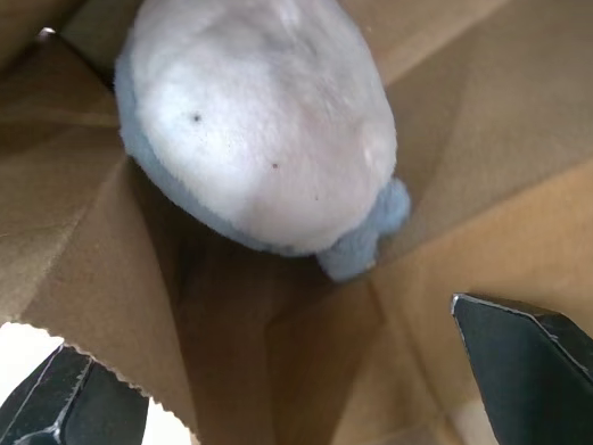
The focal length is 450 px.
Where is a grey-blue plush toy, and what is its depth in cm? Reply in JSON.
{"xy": [256, 108], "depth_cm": 9.2}
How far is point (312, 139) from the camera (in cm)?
9.7
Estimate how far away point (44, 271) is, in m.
0.065
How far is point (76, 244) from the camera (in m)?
0.070
